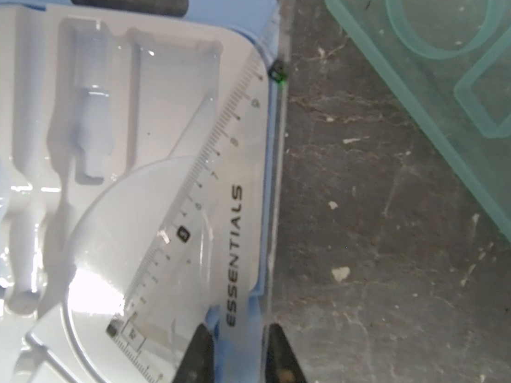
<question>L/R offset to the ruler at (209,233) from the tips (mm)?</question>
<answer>Around 12 mm to the left.</answer>
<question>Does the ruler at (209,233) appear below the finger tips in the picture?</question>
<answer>No.</answer>
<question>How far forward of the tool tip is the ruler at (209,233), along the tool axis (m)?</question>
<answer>The ruler at (209,233): 0.019 m.</answer>
